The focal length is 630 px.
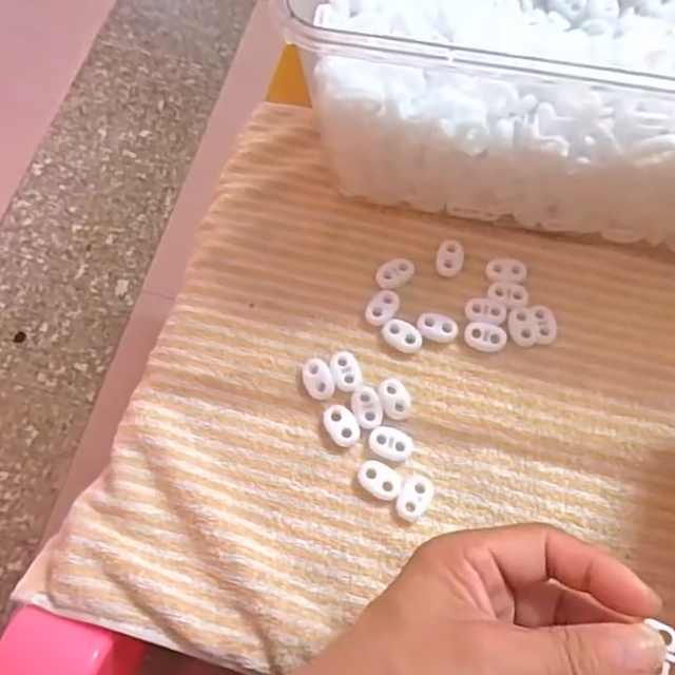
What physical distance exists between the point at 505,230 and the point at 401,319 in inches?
3.32

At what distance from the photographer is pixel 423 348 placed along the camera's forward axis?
343mm

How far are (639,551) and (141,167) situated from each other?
922mm

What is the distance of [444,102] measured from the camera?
0.29 m

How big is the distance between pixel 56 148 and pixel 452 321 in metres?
0.90

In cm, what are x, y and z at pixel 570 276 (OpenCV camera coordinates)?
(13.2, -3.5, 35.8)

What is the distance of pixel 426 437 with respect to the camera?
0.33 m

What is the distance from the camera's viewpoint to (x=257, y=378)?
339 mm

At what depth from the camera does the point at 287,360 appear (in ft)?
1.13

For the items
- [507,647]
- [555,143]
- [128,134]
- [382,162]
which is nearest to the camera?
[507,647]

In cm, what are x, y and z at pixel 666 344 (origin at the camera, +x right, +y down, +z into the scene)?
(18.1, 0.4, 34.6)

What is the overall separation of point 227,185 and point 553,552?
0.897ft

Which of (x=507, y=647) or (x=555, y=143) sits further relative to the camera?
(x=555, y=143)

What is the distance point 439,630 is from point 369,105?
0.21 metres

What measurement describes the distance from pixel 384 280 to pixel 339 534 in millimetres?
139

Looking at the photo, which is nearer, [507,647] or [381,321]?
[507,647]

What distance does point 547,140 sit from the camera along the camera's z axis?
283 mm

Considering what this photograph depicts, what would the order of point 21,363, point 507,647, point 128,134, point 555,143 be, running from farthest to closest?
point 128,134 > point 21,363 > point 555,143 > point 507,647

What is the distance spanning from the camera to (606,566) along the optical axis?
0.23 meters

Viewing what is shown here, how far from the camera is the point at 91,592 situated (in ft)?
0.96

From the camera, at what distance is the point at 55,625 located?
1.022 ft

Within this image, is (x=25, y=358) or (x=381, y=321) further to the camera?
(x=25, y=358)

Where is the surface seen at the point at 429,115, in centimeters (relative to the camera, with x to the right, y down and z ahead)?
(4.2, -10.0, 28.3)
